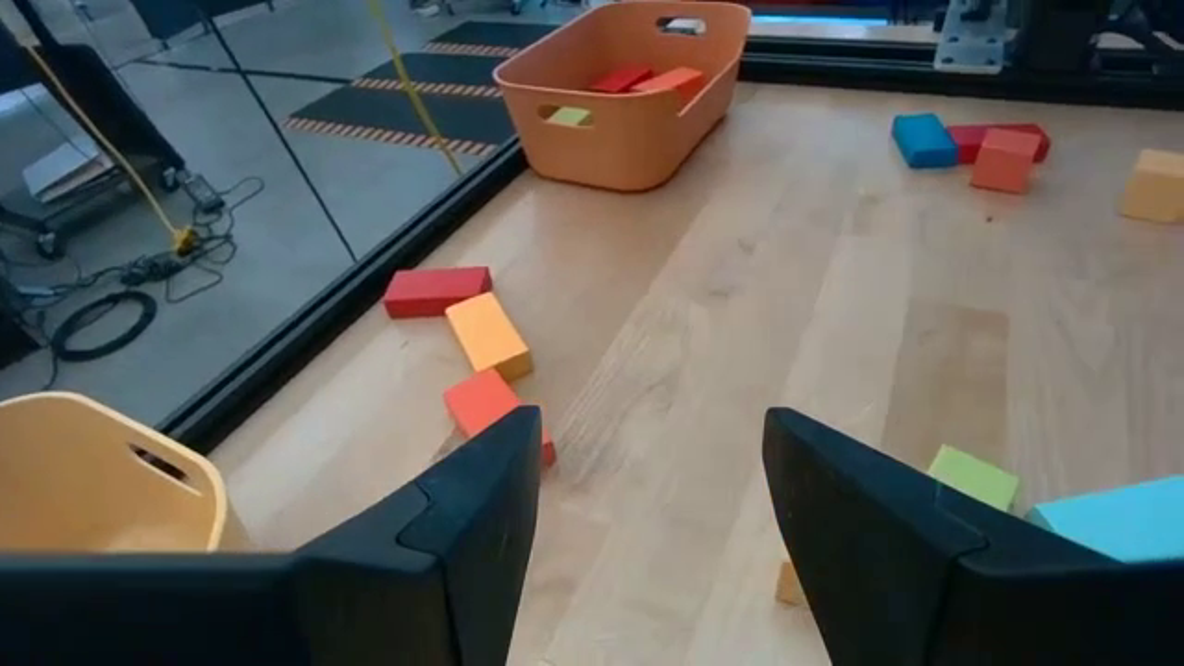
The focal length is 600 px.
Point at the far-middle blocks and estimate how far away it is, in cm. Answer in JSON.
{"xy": [485, 341], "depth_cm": 32.0}
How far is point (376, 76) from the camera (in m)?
3.307
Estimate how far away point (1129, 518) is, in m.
0.212
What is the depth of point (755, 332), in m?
0.323
